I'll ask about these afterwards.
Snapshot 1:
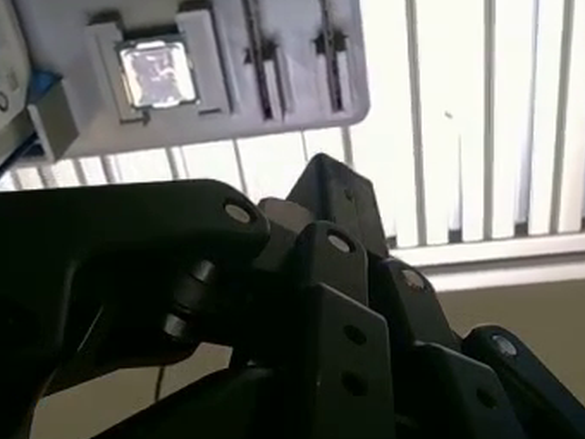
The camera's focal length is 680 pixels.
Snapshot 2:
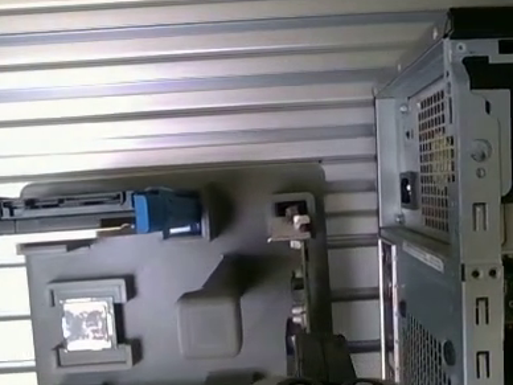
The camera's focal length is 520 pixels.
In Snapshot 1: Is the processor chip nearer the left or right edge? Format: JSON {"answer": "left"}
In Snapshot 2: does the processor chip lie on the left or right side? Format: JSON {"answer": "left"}
